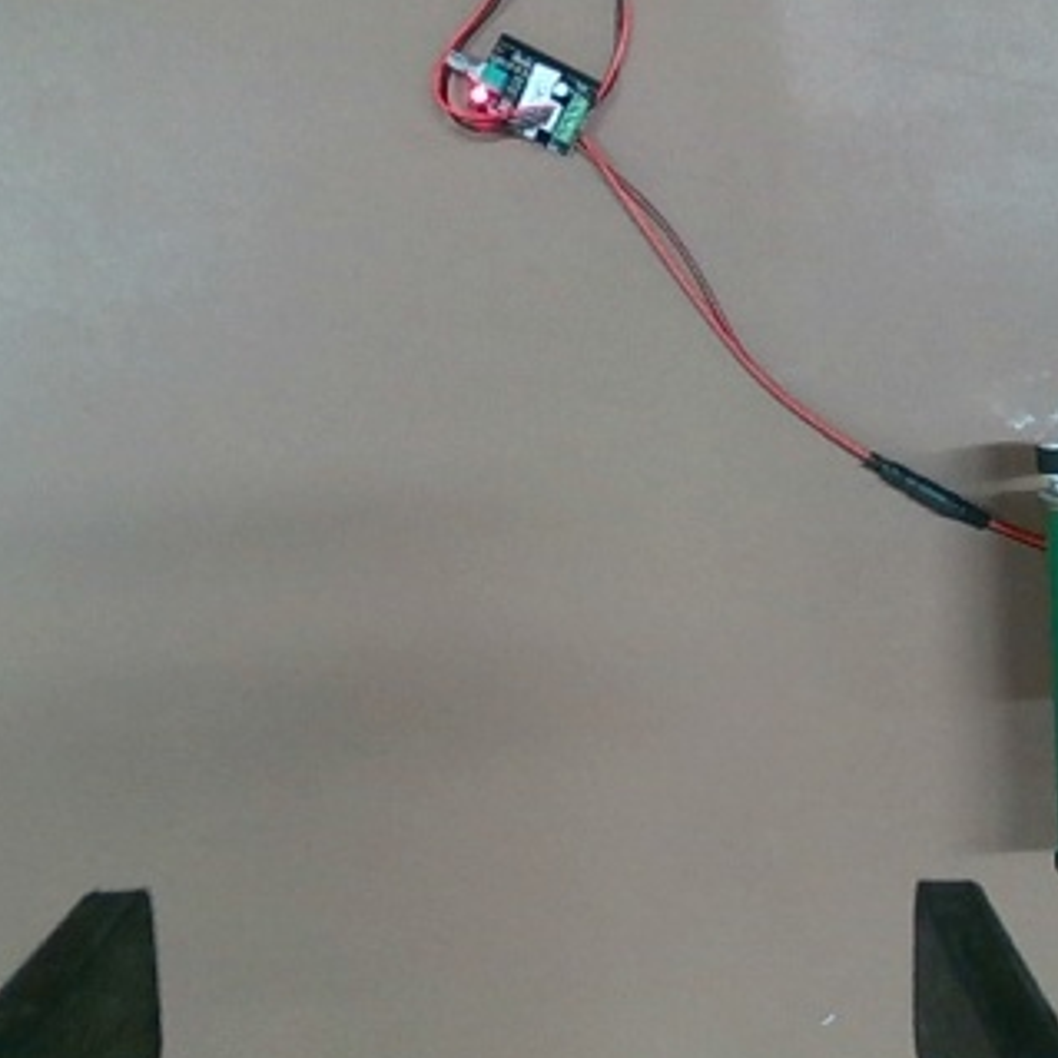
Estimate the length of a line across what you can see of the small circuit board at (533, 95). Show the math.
Physical size ≈ 5.2 cm
Edge pixels: (477, 67), (584, 121)
Apparent size = √((584 − 477)² + (121 − 67)²) = 120 px
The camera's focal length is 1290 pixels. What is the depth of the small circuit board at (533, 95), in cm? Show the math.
Distance from the camera = focal length × physical size ÷ apparent size = 1290 × 5.2 ÷ 120 = 55.9 cm
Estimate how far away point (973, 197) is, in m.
0.56
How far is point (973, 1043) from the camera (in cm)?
12.3
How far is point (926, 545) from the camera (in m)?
0.58
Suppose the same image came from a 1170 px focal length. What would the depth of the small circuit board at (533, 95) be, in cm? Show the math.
Distance from the camera = focal length × physical size ÷ apparent size = 1170 × 5.2 ÷ 120 = 50.7 cm
